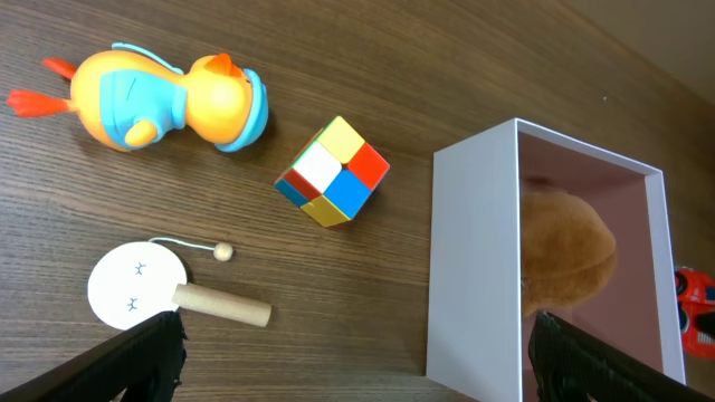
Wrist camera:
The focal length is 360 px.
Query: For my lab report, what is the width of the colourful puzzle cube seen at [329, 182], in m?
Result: 0.051 m.
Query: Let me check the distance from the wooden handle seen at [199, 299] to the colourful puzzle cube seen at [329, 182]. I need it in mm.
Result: 105 mm.
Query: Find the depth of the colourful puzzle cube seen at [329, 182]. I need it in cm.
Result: 22.7 cm.
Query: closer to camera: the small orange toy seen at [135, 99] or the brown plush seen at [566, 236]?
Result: The small orange toy.
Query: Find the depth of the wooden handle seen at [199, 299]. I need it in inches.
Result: 8.5 in.
